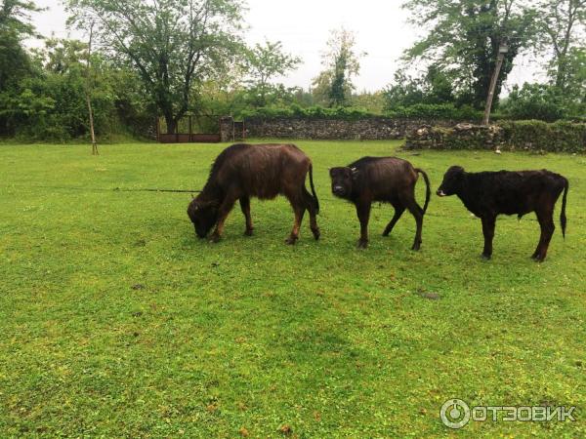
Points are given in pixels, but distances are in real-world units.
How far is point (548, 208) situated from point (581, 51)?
28.0m

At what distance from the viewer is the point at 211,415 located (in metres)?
2.89

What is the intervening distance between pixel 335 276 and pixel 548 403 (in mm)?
2760

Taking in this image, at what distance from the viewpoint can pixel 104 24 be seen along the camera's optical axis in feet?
93.2

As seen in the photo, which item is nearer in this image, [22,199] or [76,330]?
[76,330]

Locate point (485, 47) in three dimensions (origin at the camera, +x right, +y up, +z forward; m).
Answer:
(13.48, 12.04, 28.27)

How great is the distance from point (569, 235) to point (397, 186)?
3.64m

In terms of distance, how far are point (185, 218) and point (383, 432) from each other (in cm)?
601

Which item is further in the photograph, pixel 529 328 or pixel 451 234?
pixel 451 234

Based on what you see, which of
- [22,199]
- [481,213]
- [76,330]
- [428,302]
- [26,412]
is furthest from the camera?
[22,199]

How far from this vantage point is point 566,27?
98.0 feet

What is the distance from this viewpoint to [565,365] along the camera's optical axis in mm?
3498

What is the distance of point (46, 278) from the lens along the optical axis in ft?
16.4

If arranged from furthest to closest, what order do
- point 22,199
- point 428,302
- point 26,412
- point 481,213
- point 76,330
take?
1. point 22,199
2. point 481,213
3. point 428,302
4. point 76,330
5. point 26,412

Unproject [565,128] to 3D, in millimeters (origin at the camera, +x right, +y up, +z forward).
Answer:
(12367, 4137, 18328)

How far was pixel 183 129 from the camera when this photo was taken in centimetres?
3297

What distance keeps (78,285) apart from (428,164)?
12.9 metres

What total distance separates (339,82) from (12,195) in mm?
33485

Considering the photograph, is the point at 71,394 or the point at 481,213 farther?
the point at 481,213

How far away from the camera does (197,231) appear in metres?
6.70

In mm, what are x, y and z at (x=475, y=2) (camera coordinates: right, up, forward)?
(12325, 14705, 27375)

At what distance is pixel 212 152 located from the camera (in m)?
17.3

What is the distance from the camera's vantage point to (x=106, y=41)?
29.0 meters
